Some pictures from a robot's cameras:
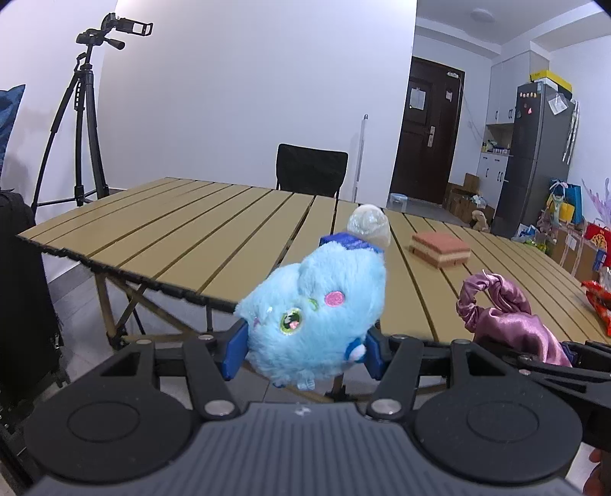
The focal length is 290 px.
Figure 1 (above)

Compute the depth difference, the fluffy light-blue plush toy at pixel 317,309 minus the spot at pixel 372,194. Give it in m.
-1.741m
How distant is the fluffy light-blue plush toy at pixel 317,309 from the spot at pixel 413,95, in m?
4.363m
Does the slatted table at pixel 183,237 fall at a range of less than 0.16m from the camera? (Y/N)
N
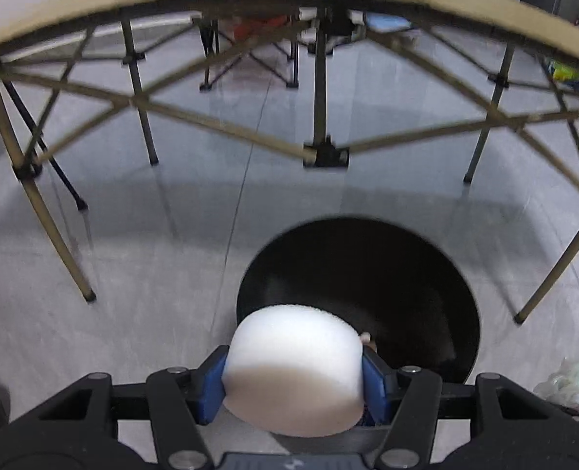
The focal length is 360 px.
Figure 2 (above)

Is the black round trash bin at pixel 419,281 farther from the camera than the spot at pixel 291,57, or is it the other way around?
the spot at pixel 291,57
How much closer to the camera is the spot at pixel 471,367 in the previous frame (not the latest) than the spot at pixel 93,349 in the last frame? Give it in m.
0.453m
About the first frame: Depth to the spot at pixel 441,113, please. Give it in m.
3.456m
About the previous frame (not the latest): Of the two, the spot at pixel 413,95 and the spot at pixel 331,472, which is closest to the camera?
the spot at pixel 331,472
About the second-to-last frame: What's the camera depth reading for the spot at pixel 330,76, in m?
1.612m
